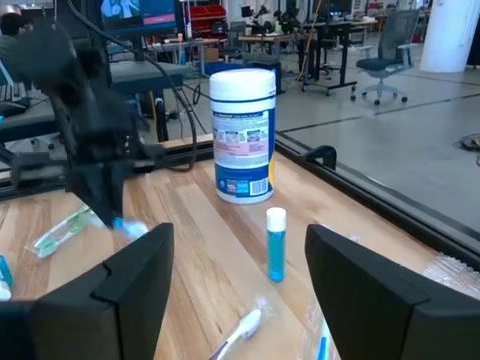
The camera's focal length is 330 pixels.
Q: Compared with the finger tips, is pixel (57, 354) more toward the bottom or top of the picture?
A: Pixel (57, 354) is nearer the bottom of the picture than the finger tips.
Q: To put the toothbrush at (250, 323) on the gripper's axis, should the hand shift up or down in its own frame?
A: Go down.
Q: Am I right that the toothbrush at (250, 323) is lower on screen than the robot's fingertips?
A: Yes.
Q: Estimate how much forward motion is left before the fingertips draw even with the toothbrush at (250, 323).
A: Roughly 16.5 centimetres ahead of the tips.
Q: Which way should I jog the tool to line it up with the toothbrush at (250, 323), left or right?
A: Looks like right.
